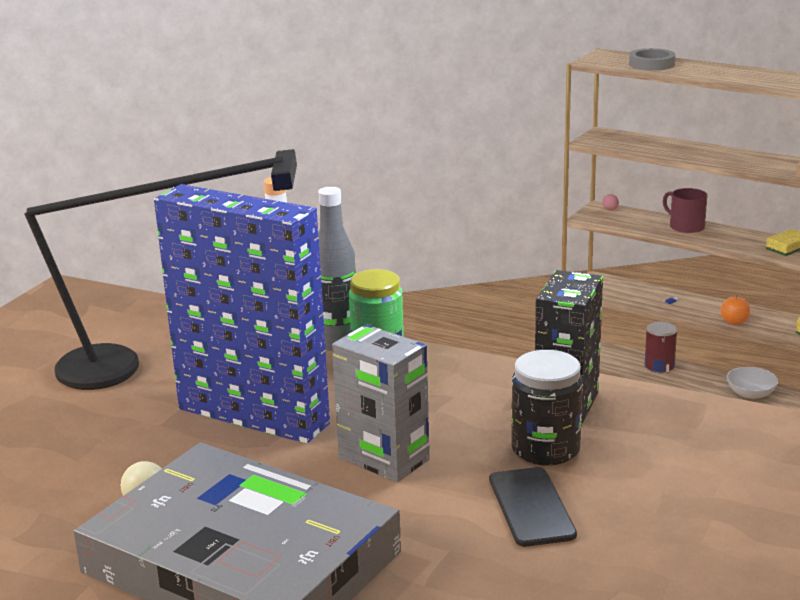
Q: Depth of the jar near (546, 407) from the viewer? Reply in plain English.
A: Relative to the camera, the jar near (546, 407) sits at a depth of 5.0ft.
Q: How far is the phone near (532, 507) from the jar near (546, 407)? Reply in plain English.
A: The phone near (532, 507) and the jar near (546, 407) sit about 0.4ft from each other.
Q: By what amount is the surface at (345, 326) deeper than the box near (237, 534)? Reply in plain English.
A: Relative to the box near (237, 534), the surface at (345, 326) is further back by 1.6ft.
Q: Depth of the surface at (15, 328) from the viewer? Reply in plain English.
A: The depth of the surface at (15, 328) is 6.3ft.
